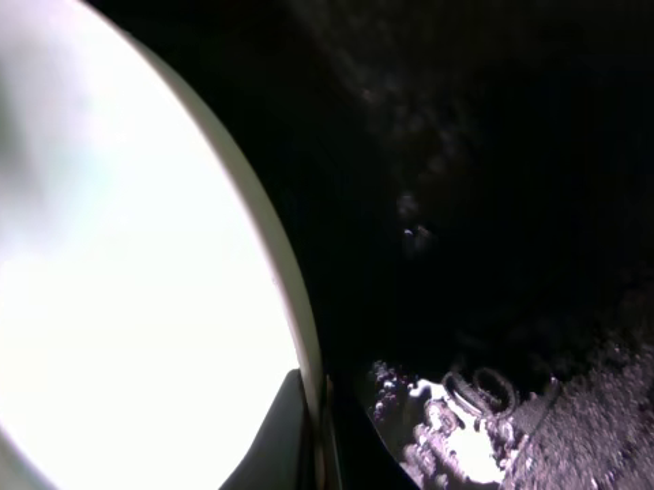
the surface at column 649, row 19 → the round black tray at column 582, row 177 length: 2.6 cm
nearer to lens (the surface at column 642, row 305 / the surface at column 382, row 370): the surface at column 642, row 305
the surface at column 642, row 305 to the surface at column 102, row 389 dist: 14.7 cm
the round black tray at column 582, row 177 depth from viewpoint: 8.2 cm
